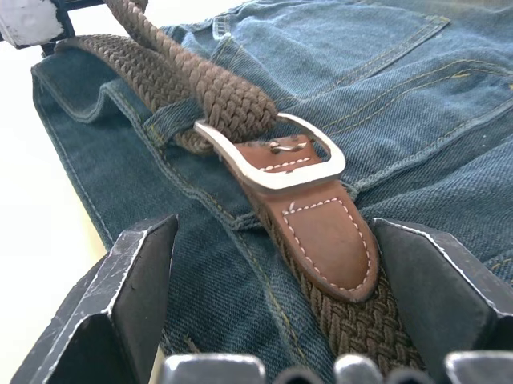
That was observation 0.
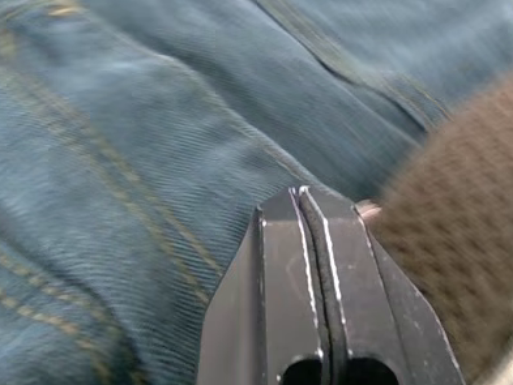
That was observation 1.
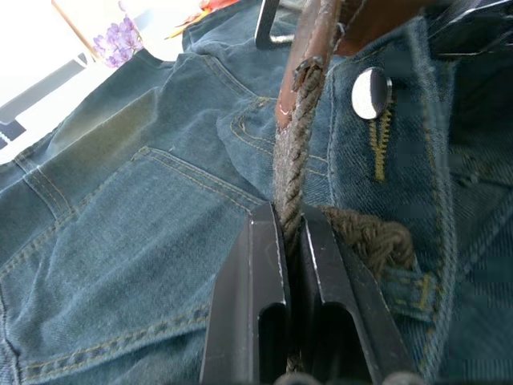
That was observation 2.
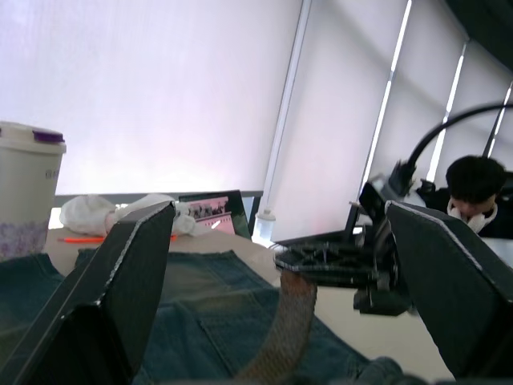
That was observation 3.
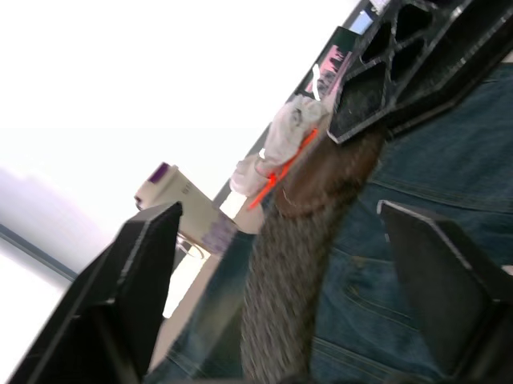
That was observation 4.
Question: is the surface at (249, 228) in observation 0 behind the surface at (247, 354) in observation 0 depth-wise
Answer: Yes.

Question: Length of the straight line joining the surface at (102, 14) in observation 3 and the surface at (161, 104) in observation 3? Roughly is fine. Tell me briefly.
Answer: Just about 263 millimeters.

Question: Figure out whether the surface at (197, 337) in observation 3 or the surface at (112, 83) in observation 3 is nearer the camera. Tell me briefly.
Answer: The surface at (197, 337) in observation 3, it seems.

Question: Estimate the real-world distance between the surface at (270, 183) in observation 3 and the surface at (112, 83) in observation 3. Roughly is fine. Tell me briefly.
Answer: approx 823 millimeters

